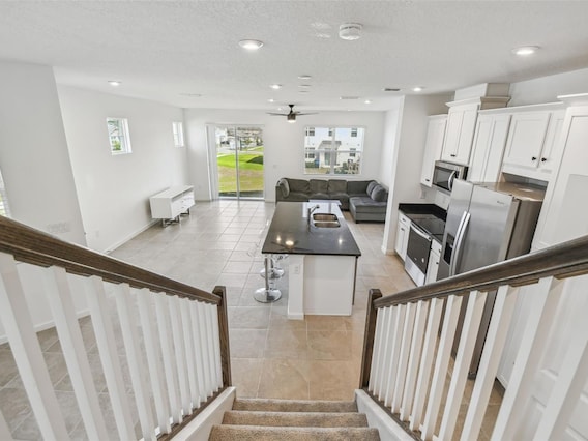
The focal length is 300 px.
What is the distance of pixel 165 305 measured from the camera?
133cm

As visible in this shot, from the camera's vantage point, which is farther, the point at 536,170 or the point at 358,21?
the point at 536,170

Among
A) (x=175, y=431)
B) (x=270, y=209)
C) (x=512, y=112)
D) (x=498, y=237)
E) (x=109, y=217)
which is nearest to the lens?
(x=175, y=431)

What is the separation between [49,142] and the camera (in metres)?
3.07

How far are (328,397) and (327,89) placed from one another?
3863 millimetres

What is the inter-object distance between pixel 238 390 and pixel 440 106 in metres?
5.01

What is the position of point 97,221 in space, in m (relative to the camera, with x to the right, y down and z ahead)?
(-3.35, 0.01, 5.10)

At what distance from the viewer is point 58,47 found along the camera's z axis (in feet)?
7.46

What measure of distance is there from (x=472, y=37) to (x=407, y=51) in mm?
468

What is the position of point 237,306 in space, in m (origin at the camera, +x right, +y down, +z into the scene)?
(-0.74, 1.14, 3.90)

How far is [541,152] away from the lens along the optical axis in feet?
8.52

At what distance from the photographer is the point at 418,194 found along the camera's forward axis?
5.21 meters

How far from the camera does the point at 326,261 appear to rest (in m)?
3.56

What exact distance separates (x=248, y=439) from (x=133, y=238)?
556cm

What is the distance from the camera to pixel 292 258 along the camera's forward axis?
3.50 metres

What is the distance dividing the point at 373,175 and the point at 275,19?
26.4 ft

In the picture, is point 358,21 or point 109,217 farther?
point 109,217

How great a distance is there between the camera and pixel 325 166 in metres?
9.35

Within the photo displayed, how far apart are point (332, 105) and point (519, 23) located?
5.58 meters

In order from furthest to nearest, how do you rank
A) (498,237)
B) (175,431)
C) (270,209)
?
1. (270,209)
2. (498,237)
3. (175,431)

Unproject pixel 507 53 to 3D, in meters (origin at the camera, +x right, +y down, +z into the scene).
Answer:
(1.59, -1.24, 2.17)

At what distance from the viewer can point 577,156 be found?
1.96 meters
